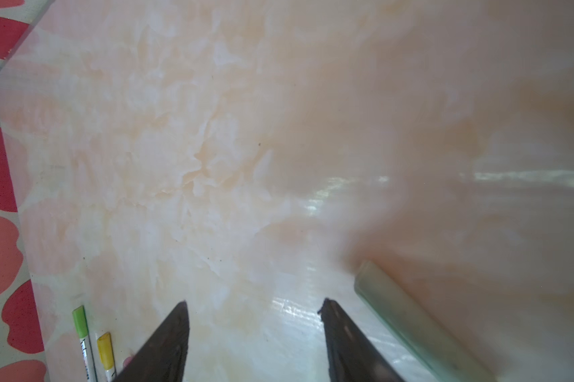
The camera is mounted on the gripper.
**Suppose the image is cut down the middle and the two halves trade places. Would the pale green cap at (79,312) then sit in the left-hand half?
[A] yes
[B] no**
B

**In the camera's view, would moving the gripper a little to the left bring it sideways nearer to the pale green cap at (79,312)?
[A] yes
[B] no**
A

